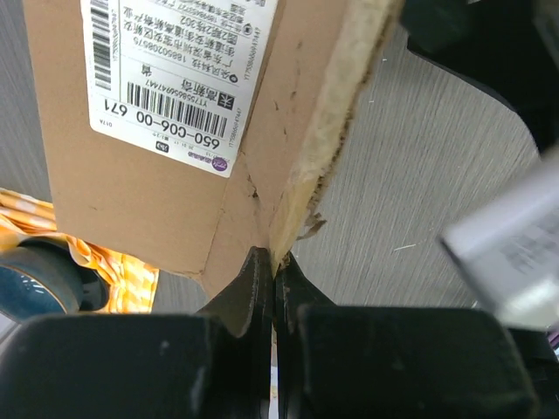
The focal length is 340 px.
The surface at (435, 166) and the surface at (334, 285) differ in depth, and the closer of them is the surface at (435, 166).
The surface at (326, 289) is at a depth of 17.6 inches.
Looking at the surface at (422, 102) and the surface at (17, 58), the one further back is the surface at (17, 58).
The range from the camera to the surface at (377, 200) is 13.9 inches.
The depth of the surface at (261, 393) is 2.8 inches.
